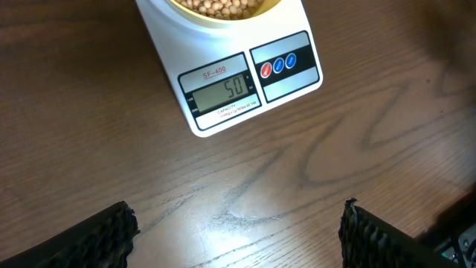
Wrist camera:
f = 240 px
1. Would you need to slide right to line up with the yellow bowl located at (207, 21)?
No.
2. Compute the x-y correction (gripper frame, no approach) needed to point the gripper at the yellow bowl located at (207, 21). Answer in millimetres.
Left 24 mm; up 68 mm.
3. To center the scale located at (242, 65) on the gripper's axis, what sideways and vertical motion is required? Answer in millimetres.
Right 2 mm; up 29 mm.
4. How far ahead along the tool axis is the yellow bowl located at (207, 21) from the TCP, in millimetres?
125 mm.
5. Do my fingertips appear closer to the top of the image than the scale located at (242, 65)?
No.
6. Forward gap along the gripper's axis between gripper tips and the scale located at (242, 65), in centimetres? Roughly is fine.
16 cm.
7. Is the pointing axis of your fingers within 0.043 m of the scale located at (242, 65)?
Yes.
